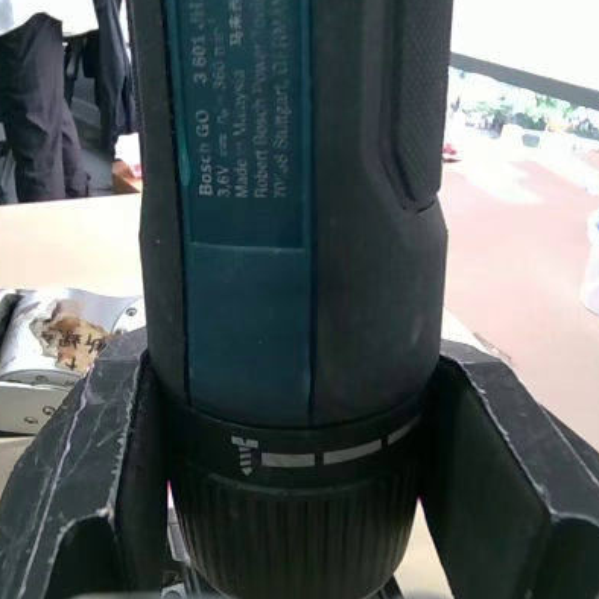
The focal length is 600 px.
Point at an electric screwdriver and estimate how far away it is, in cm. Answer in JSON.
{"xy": [294, 35], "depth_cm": 5.8}
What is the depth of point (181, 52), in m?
0.060
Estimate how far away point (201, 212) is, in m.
0.064
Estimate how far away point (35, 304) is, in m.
0.251
